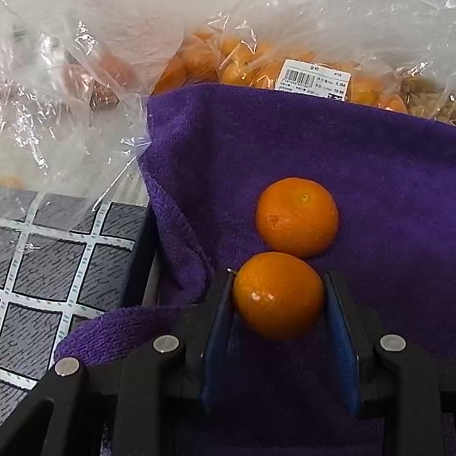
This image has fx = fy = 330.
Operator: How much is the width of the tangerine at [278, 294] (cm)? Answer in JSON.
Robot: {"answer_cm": 3.0}
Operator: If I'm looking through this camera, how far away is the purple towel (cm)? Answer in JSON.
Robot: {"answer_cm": 18.1}
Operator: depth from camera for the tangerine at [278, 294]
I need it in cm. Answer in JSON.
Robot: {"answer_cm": 10.0}
